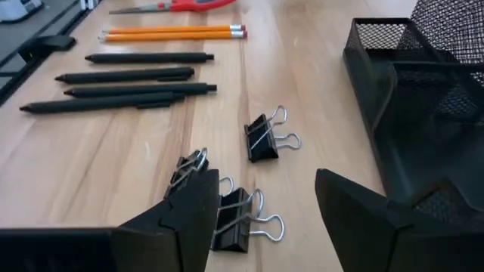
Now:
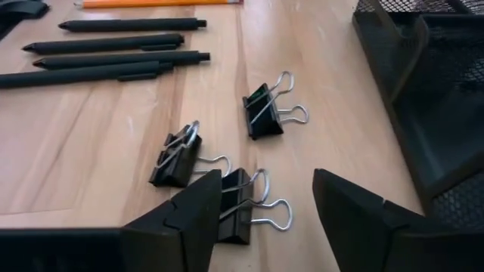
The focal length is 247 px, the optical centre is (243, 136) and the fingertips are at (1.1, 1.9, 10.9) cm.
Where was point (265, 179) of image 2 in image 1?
[262, 197]
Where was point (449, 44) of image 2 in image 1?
[419, 84]
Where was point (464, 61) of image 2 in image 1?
[434, 97]
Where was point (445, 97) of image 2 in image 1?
[421, 127]
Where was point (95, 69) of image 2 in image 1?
[117, 98]
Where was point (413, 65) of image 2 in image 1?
[387, 101]
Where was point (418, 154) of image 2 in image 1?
[393, 177]
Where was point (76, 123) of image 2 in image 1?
[101, 145]
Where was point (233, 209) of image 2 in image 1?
[233, 222]
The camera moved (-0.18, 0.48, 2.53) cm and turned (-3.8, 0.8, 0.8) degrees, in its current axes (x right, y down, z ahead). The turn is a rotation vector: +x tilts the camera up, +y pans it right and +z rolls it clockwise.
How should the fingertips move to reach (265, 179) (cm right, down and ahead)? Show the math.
In image 1: (262, 197)
Lens distortion: small
Corrected for the turn = (262, 197) rotated by (3.8, -0.8, -0.8) degrees = (259, 180)
Shift in x = 259 - 265 = -6 px, too small to triangulate
Depth by eye ~ 13.3 cm
Right of the camera = (x - centre x) * depth / focal length = (265 - 243) * 13.3 / 247 = 1.2 cm
Down from the camera = (y - centre y) * depth / focal length = (179 - 136) * 13.3 / 247 = 2.3 cm
Offset = (right, down, depth) - fingertips = (1.2, 2.3, 13.3) - (1.1, 1.9, 10.9) = (0.1, 0.4, 2.4) cm
Between the fingers? no
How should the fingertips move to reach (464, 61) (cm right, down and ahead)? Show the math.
In image 1: (434, 97)
Lens distortion: small
Corrected for the turn = (434, 97) rotated by (3.8, -0.8, -0.8) degrees = (430, 78)
Shift in x = 430 - 464 = -34 px
Pixels from centre = 430 - 243 = 187 px
Depth = (focal length * move right - pixels from centre * move ahead) / shift = (247 * (-0.18) - 187 * 2.53) / (-34) = (-44.46 - 473.11) / (-34) = -517.57 / (-34) = 15.2 cm
Right of the camera ~ 13.8 cm
Down from the camera ~ -4.7 cm
Offset = (right, down, depth) - fingertips = (13.8, -4.7, 15.2) - (1.1, 1.9, 10.9) = (12.7, -6.6, 4.3) cm
Between the fingers? no
